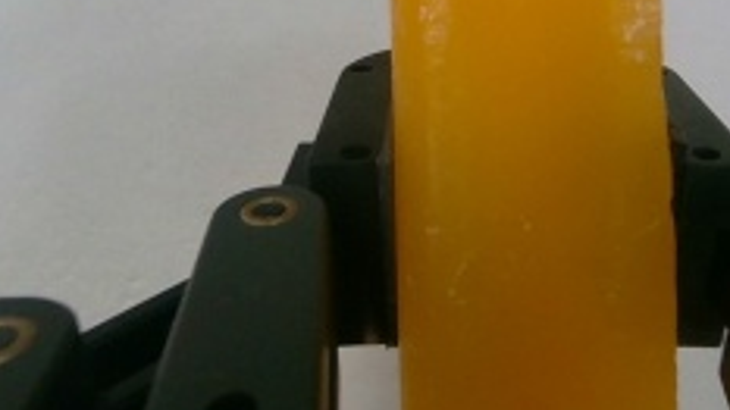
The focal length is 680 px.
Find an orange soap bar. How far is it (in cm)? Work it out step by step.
Position in the image: (524, 139)
Edges: (395, 136), (665, 130)
Size in the image = √((665 - 395)² + (136 - 130)²) = 270 px
True size ≈ 3.3 cm
Distance from the camera = focal length · true size / size in the image = 680 · 3.3 / 270 = 8.3 cm
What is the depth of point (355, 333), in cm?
8.7
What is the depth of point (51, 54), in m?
0.176
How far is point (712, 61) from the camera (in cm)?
19.1
